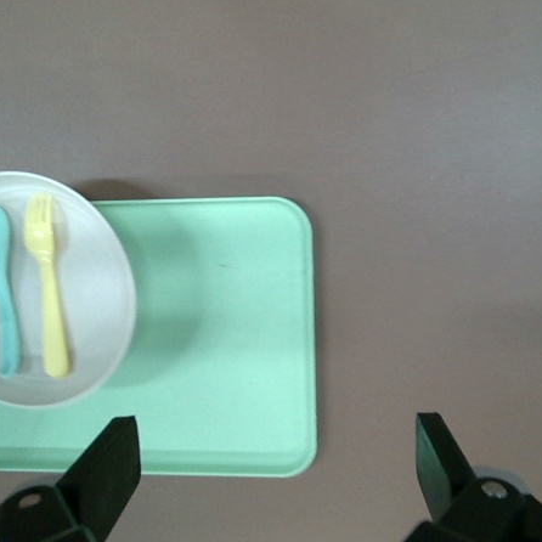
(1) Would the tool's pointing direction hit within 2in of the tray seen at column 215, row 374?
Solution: no
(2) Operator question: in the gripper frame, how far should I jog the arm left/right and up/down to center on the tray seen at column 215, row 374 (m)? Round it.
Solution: left: 0.07m / down: 0.09m
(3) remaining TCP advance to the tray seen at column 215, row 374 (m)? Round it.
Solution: 0.27m
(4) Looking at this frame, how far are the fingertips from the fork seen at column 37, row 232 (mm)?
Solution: 347mm
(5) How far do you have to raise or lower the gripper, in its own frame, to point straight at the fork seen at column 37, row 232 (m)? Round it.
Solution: up: 0.05m
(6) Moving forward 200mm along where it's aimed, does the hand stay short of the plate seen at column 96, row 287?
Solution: yes
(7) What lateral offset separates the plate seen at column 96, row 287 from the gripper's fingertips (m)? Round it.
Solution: left: 0.18m
